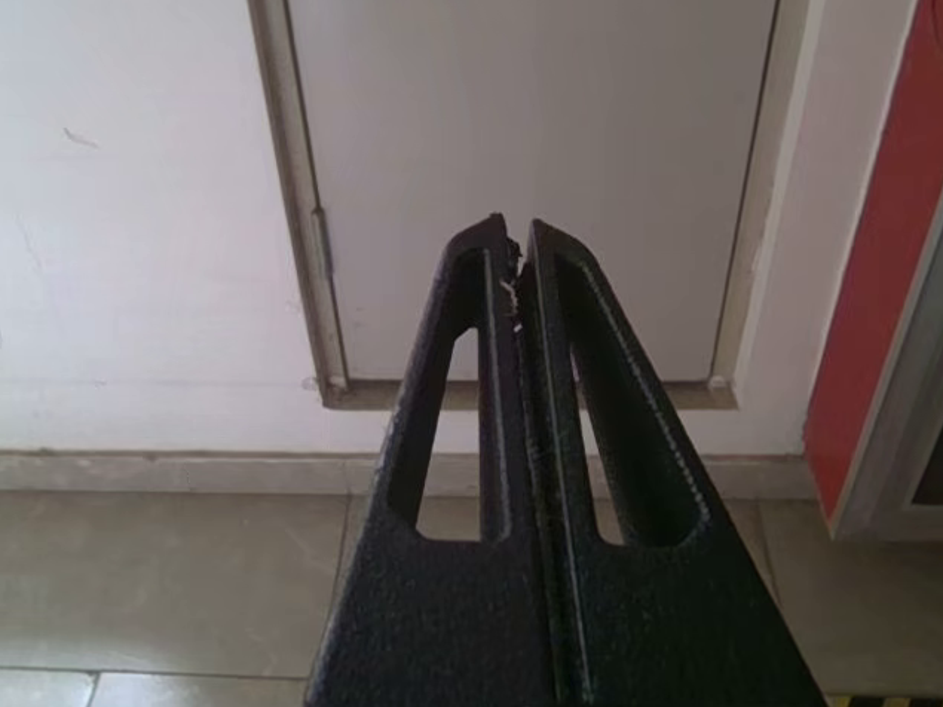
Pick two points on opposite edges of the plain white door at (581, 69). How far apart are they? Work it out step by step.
Real span ≈ 49.4 cm
Edge pixels: (299, 69), (764, 69)
Apparent span = 764 − 299 = 465 px
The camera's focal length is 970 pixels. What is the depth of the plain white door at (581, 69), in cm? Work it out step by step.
Depth = focal length × real span ÷ apparent span = 970 × 49.4 ÷ 465 = 103.0 cm
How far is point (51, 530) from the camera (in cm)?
140.5
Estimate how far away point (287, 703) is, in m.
1.194
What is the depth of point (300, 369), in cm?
128.6
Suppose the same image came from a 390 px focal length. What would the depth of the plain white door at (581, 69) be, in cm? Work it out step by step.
Depth = focal length × real span ÷ apparent span = 390 × 49.4 ÷ 465 = 41.4 cm
